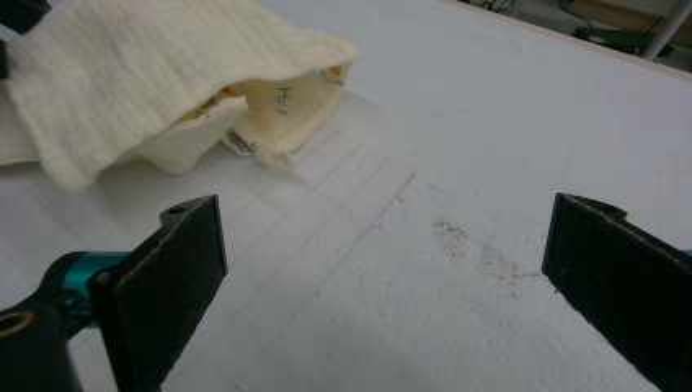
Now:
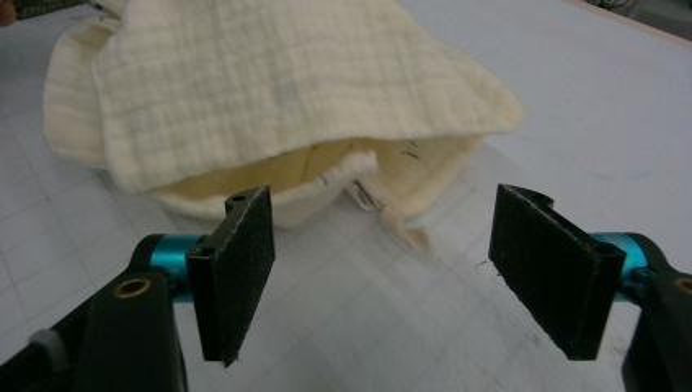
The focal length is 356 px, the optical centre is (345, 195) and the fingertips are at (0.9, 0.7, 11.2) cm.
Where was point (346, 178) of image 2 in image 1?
[224, 112]
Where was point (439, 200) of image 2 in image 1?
[307, 142]
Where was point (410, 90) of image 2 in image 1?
[274, 49]
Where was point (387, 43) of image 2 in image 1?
[247, 25]
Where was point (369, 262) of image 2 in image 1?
[247, 192]
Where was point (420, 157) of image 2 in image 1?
[288, 113]
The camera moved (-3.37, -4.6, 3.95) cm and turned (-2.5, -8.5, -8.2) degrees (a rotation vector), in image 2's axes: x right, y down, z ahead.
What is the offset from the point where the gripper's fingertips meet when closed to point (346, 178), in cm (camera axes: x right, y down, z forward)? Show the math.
Same point in image 1: (224, 112)
Lens distortion: small
Without the rotation = (224, 112) rotated by (2.5, 8.5, 8.2) degrees = (293, 86)
Disparity in y = 86 - 178 = -92 px
Pixels from centre = 86 - 195 = -109 px
Depth = (focal length * move down - pixels from centre * move ahead) / disparity = (356 * (-4.6) - (-109) * 3.95) / (-92) = (-1637.6 - (-430.55)) / (-92) = -1207.05 / (-92) = 13.1 cm
Right of the camera = (x - centre x) * depth / focal length = (346 - 345) * 13.1 / 356 = 0.0 cm
Down from the camera = (y - centre y) * depth / focal length = (178 - 195) * 13.1 / 356 = -0.6 cm
Offset = (right, down, depth) - fingertips = (0.0, -0.6, 13.1) - (0.9, 0.7, 11.2) = (-0.9, -1.3, 1.9) cm
Between the fingers? no
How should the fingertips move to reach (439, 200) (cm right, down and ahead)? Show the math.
Same point in image 1: (307, 142)
Lens distortion: small
Without the rotation = (307, 142) rotated by (2.5, 8.5, 8.2) degrees = (369, 125)
Disparity in y = 125 - 200 = -75 px
Pixels from centre = 125 - 195 = -70 px
Depth = (focal length * move down - pixels from centre * move ahead) / disparity = (356 * (-4.6) - (-70) * 3.95) / (-75) = (-1637.6 - (-276.5)) / (-75) = -1361.1 / (-75) = 18.1 cm
Right of the camera = (x - centre x) * depth / focal length = (439 - 345) * 18.1 / 356 = 4.8 cm
Down from the camera = (y - centre y) * depth / focal length = (200 - 195) * 18.1 / 356 = 0.3 cm
Offset = (right, down, depth) - fingertips = (4.8, 0.3, 18.1) - (0.9, 0.7, 11.2) = (3.9, -0.4, 6.9) cm
Between the fingers? no
